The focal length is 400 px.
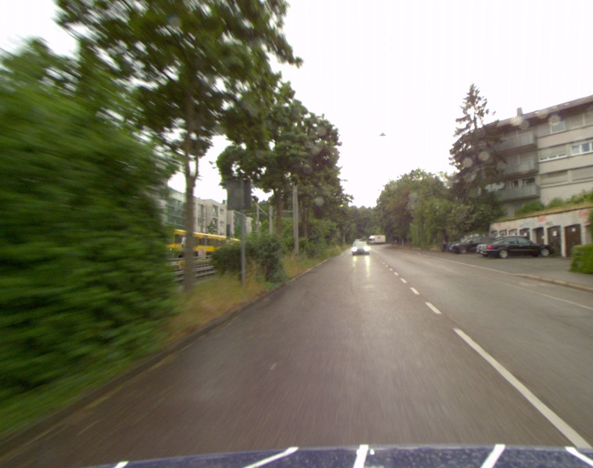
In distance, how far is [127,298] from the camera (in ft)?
17.9

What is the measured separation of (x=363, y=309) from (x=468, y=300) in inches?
119

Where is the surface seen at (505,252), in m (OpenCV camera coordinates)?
(14.43, 1.28, 25.46)

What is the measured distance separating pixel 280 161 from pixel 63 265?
13.6 meters

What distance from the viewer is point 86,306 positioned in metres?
4.83

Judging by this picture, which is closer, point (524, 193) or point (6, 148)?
point (6, 148)

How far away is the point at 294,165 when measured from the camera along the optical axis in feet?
63.5

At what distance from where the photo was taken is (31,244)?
4.18 metres

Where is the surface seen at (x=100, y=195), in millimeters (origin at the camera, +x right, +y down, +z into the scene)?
(-2150, -432, 5084)

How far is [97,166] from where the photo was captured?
4759 mm

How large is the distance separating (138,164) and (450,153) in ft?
141

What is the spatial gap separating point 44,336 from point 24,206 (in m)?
1.23

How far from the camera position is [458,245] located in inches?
1392

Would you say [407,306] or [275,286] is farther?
[275,286]

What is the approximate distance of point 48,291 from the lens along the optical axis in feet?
14.2

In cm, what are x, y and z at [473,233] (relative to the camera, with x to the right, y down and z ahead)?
(1909, -9, 4014)

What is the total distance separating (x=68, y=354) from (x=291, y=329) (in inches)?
159

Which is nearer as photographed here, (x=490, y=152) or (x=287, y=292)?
(x=287, y=292)

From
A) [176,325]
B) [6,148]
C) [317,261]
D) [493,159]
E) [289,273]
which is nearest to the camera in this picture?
[6,148]

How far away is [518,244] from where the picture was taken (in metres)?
25.3

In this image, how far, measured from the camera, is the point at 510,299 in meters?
10.1

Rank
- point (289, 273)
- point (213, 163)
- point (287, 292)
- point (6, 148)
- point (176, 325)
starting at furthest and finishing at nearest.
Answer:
point (213, 163) → point (289, 273) → point (287, 292) → point (176, 325) → point (6, 148)

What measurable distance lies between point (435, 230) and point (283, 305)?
38.4 metres
